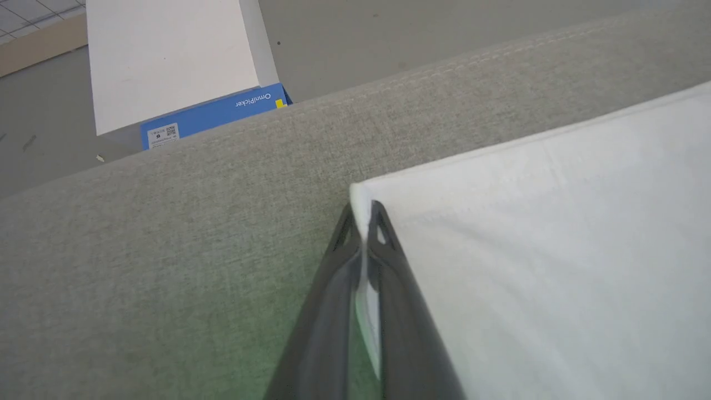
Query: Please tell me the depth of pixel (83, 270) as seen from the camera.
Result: 10.9cm
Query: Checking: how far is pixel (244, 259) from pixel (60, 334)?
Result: 8.8cm
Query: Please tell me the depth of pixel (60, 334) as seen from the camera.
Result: 10.5cm
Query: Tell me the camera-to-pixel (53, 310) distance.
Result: 10.7cm
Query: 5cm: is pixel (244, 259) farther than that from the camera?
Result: Yes
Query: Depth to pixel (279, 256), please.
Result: 9.8cm
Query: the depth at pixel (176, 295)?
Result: 10.0cm
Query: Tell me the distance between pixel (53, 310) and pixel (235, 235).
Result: 8.8cm
